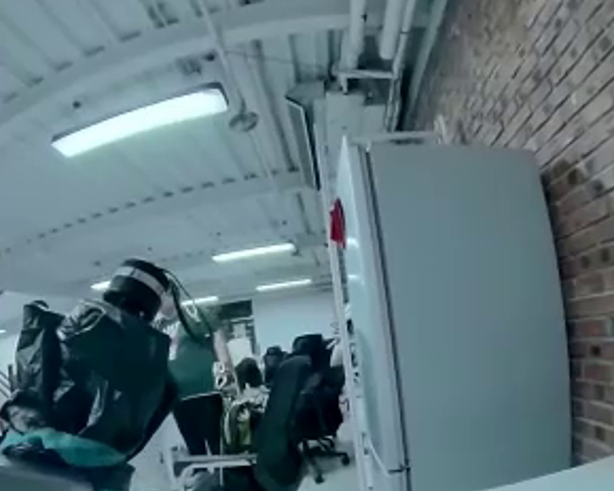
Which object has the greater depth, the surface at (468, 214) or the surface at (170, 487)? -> The surface at (170, 487).
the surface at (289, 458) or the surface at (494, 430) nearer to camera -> The surface at (494, 430).
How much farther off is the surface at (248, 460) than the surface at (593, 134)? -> 29.7 cm.
